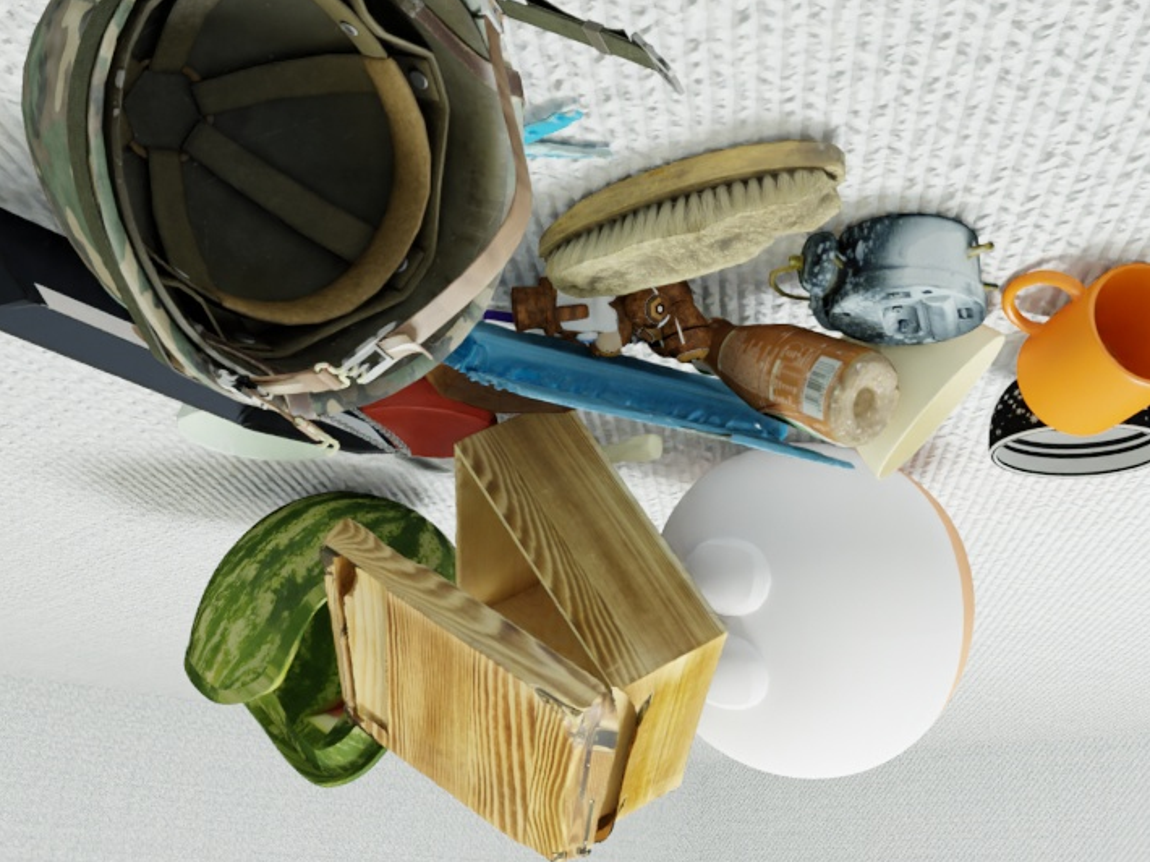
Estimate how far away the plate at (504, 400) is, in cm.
103.4
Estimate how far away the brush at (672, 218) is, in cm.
79.2
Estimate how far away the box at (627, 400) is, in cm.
90.7
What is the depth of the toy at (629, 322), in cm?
88.9
